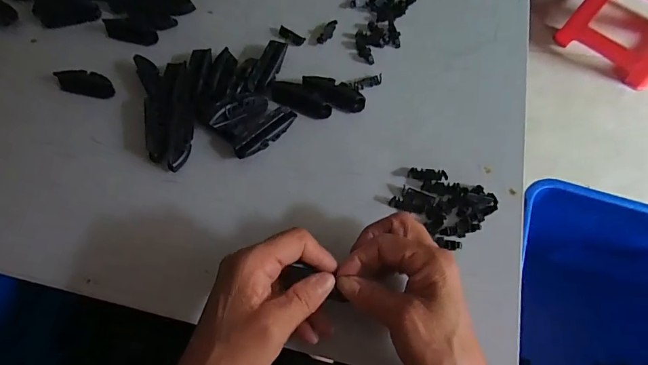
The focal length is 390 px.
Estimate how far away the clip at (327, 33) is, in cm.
44.6
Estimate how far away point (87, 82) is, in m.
0.420
